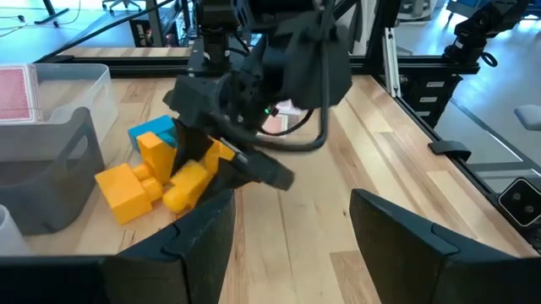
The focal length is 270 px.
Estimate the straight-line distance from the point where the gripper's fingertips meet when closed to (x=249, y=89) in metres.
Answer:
0.183

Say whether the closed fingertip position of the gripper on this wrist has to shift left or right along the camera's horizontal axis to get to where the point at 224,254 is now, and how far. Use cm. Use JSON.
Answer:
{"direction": "left", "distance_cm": 2.5}

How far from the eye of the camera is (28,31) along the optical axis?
3.082m

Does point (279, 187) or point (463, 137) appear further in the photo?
point (463, 137)

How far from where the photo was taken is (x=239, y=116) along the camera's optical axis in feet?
0.877

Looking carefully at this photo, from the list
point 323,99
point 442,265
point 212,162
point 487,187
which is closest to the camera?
point 442,265

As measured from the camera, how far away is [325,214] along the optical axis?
0.329 meters

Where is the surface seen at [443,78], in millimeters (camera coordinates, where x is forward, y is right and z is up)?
(676, 426, 191)

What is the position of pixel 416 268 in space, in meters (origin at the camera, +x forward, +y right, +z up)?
(0.067, 0.036, -0.028)

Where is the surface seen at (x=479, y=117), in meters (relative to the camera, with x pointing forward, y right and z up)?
(2.095, 1.605, 0.285)

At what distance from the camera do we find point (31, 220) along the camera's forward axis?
0.276 metres

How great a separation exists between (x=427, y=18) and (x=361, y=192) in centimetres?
466.2

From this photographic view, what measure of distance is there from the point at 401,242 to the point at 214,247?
51 millimetres

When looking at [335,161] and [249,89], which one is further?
[335,161]

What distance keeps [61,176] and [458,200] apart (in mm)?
466

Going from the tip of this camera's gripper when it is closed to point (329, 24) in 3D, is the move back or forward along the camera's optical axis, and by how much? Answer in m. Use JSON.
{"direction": "forward", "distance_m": 0.109}

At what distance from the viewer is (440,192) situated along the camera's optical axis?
363mm

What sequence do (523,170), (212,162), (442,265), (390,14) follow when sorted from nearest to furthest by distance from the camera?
1. (442,265)
2. (212,162)
3. (390,14)
4. (523,170)

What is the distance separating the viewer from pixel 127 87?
557mm

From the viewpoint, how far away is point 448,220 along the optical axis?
328 millimetres

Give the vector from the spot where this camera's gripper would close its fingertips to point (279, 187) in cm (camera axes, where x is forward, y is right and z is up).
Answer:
(16.5, -0.3, -1.4)

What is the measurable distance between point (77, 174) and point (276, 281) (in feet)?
0.819

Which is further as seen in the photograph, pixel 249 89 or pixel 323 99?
pixel 249 89

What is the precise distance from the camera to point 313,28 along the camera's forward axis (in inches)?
8.39

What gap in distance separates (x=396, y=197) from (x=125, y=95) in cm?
51.2

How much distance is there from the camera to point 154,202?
33.4 centimetres

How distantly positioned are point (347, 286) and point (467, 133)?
2170 mm
